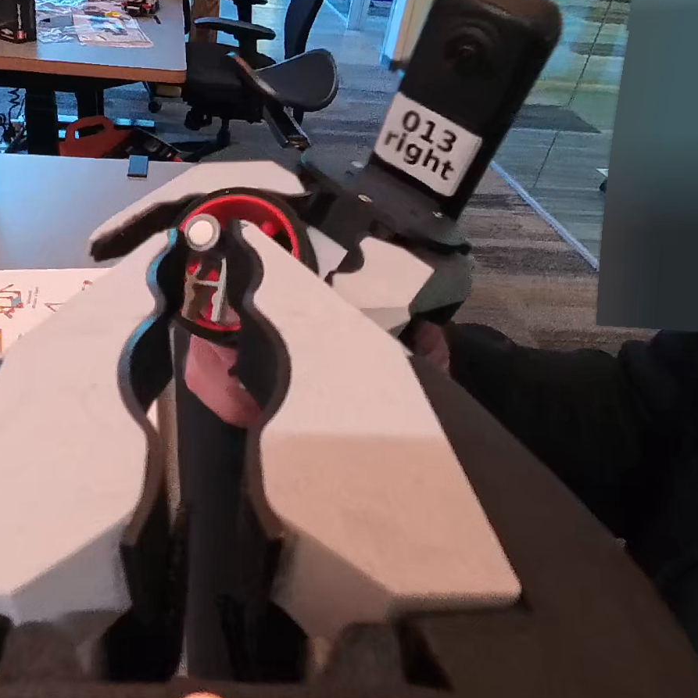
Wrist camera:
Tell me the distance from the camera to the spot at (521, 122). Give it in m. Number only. 3.638
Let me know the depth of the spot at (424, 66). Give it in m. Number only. 0.245
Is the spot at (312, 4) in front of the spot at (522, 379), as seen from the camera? No
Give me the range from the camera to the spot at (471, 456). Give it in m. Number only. 0.085
